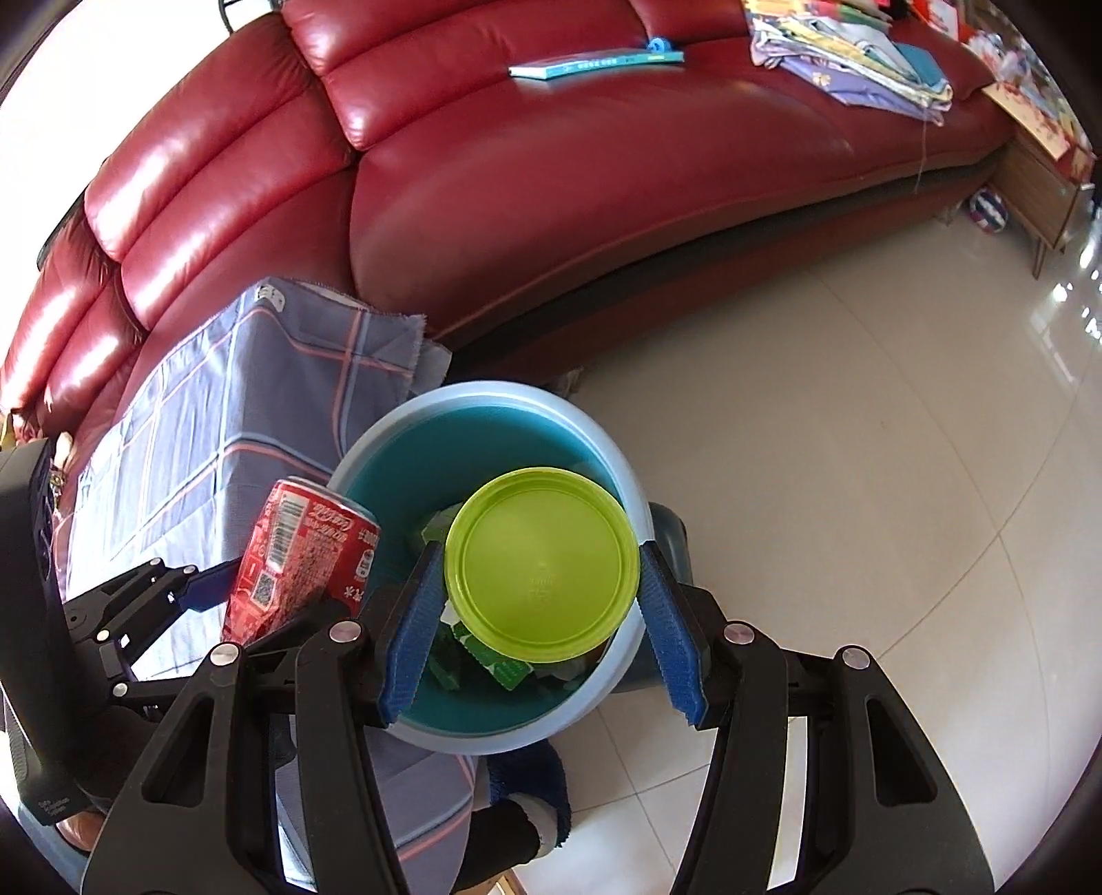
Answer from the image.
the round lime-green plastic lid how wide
55 millimeters
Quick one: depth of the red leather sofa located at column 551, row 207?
404 millimeters
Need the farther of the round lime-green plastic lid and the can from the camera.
the can
